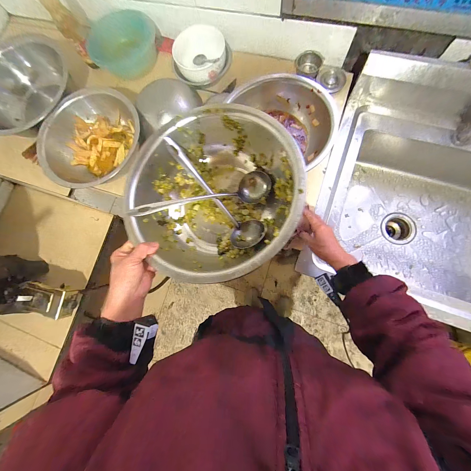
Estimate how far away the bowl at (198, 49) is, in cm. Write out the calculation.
Edges: (198, 24), (198, 85)
Real span ≈ 19.1 cm
Span in the image = 85 − 24 = 61 px
Focal length ≈ 210 px
Distance = focal length × real span / span in the image = 210 × 19.1 / 61 = 65.8 cm
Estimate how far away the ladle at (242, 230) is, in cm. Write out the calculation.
Edges: (168, 137), (244, 249)
Real span ≈ 27.1 cm
Span in the image = √((244 − 168)² + (249 − 137)²) = 135 px
Distance = focal length × real span / span in the image = 210 × 27.1 / 135 = 42.2 cm
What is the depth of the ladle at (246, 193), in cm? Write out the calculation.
Edges: (132, 216), (268, 175)
Real span ≈ 28.8 cm
Span in the image = √((268 − 132)² + (216 − 175)²) = 142 px
Distance = focal length × real span / span in the image = 210 × 28.8 / 142 = 42.6 cm
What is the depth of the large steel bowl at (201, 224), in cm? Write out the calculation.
Edges: (124, 193), (306, 193)
Real span ≈ 35.4 cm
Span in the image = 306 − 124 = 182 px
Distance = focal length × real span / span in the image = 210 × 35.4 / 182 = 40.8 cm
